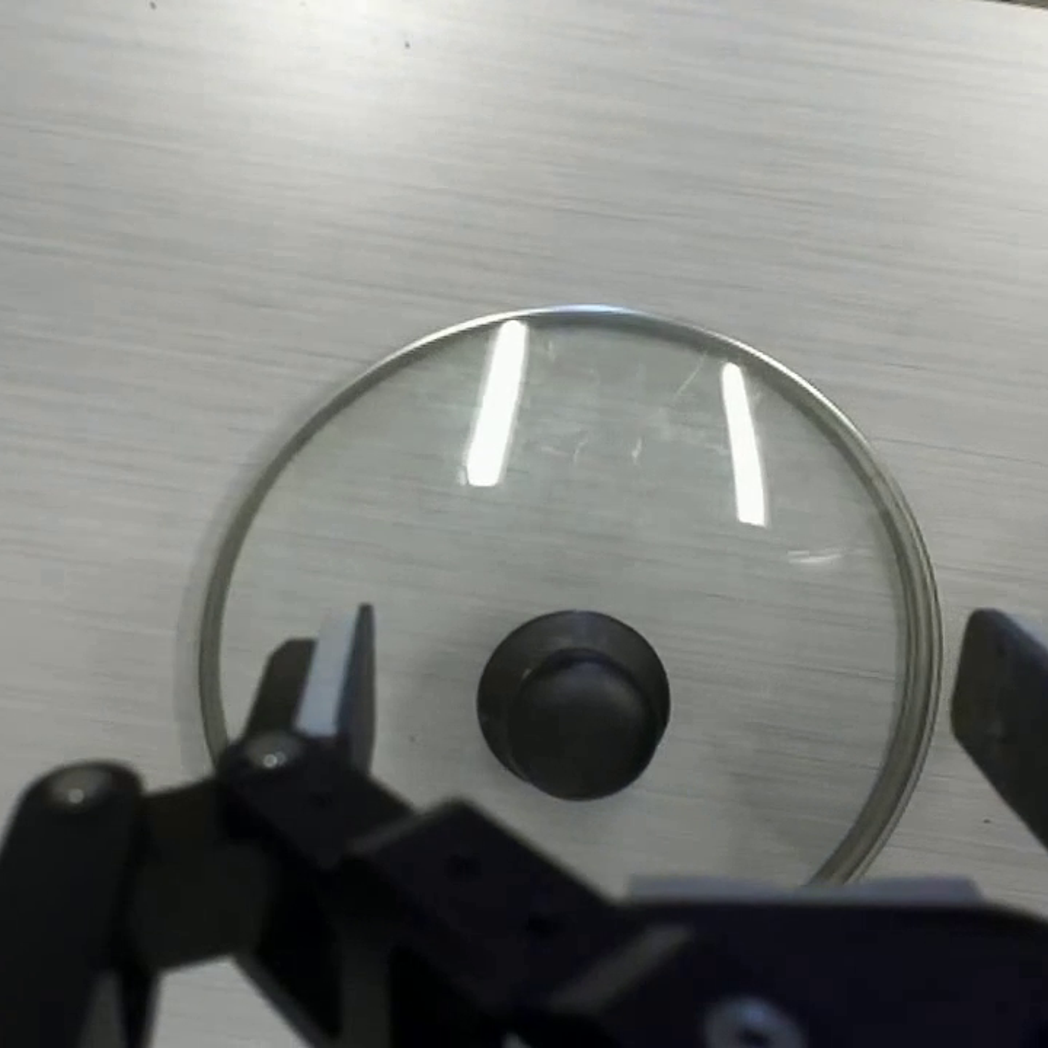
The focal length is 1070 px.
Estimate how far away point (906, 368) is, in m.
0.351
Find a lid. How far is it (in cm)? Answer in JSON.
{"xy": [606, 511], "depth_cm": 35.8}
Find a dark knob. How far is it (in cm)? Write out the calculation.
Pixel: (572, 681)
Opposite edges: (490, 660), (657, 744)
Apparent span = sqrt((657 - 490)**2 + (744 - 660)**2) = 187 px
Actual span ~ 5.6 cm
Depth = focal length * actual span / apparent span = 1070 * 5.6 / 187 = 32.0 cm
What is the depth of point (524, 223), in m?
0.345
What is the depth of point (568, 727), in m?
0.308
